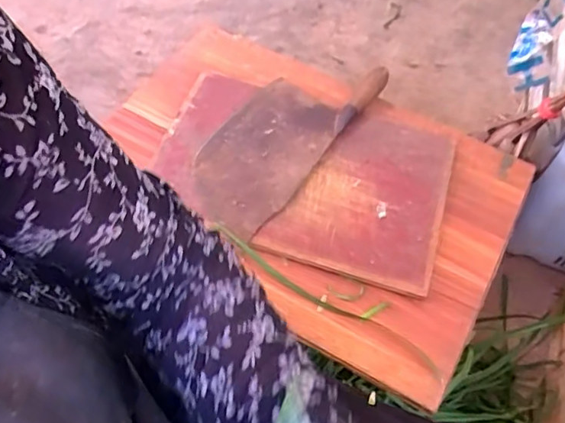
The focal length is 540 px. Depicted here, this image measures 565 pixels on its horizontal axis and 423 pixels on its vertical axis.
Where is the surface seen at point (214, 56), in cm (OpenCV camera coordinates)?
(-11.3, -25.8, 89.3)

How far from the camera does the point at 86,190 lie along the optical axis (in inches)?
10.23

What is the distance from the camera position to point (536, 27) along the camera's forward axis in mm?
797

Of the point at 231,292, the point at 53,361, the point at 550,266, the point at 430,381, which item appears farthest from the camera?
the point at 550,266

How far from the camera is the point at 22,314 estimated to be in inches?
10.14

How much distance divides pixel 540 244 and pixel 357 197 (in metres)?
0.49

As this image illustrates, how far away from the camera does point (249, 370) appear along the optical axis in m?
0.29

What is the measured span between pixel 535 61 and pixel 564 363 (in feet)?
1.56

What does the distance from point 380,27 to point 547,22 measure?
92.6cm

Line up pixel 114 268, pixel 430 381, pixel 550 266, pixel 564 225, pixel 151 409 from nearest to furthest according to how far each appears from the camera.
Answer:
pixel 114 268, pixel 151 409, pixel 430 381, pixel 564 225, pixel 550 266

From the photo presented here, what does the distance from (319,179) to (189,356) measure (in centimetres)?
44.7

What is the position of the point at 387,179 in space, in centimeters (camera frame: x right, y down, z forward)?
(14.4, -4.5, 74.2)

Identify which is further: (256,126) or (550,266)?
(550,266)

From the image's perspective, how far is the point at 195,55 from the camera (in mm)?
874

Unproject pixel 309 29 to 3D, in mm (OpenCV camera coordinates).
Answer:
(73, -490, 1452)

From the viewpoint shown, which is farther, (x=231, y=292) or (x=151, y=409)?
(x=151, y=409)

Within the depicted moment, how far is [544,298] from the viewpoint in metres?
1.00

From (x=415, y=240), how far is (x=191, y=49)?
47.9 centimetres

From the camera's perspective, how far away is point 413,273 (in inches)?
25.84

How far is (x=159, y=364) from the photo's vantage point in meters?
0.33

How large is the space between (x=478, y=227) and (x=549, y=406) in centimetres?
36.1

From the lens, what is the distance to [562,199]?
905mm

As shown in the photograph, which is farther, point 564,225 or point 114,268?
point 564,225
